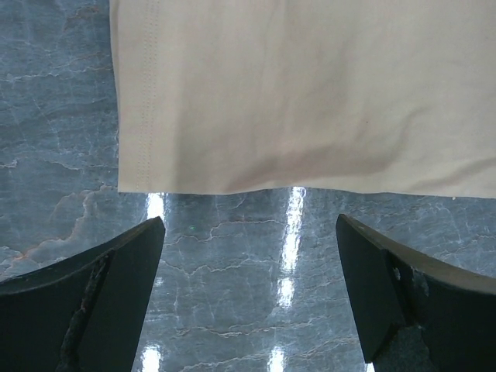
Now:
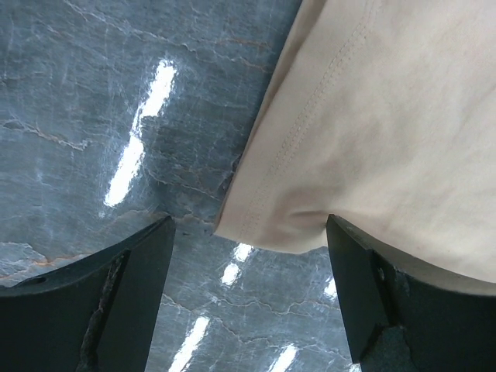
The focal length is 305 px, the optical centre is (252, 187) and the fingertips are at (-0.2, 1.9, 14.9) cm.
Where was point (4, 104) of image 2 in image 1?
out of view
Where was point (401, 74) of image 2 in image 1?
[200, 37]
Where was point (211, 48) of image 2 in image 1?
[67, 69]
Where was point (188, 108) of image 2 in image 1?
[70, 113]
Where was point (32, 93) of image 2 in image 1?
out of view
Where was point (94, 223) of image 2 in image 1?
[43, 215]
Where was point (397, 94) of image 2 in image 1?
[205, 50]
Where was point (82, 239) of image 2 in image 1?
[40, 230]
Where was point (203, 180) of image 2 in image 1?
[101, 157]
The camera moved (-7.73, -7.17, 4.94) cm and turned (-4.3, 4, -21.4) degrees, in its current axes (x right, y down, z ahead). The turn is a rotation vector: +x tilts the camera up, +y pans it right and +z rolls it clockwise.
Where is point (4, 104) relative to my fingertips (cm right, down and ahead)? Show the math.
In image 1: out of view, so can't triangulate
Depth ~ 13.0 cm
Right of the camera = (x - centre x) * depth / focal length = (4 - 252) * 13.0 / 305 = -10.6 cm
Down from the camera = (y - centre y) * depth / focal length = (104 - 187) * 13.0 / 305 = -3.5 cm
From the fingertips = (right, down, depth) - fingertips = (-10.6, -3.5, 13.0) - (-0.2, 1.9, 14.9) = (-10.4, -5.4, -1.9) cm
Between the fingers? no
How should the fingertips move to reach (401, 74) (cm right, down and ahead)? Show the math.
In image 1: (200, 37)
Lens distortion: small
With the camera's turn undone = (200, 37) rotated by (4.3, -4, 21.4) degrees = (242, -7)
Parallax in x = 242 - 401 = -159 px
Pixels from centre = 242 - 252 = -10 px
Depth = (focal length * move right - pixels from centre * move ahead) / parallax = (305 * (-7.73) - (-10) * 4.94) / (-159) = (-2357.65 - (-49.4)) / (-159) = -2308.25 / (-159) = 14.5 cm
Right of the camera = (x - centre x) * depth / focal length = (401 - 252) * 14.5 / 305 = 7.1 cm
Down from the camera = (y - centre y) * depth / focal length = (74 - 187) * 14.5 / 305 = -5.4 cm
From the fingertips = (right, down, depth) - fingertips = (7.1, -5.4, 14.5) - (-0.2, 1.9, 14.9) = (7.3, -7.3, -0.4) cm
Between the fingers? no
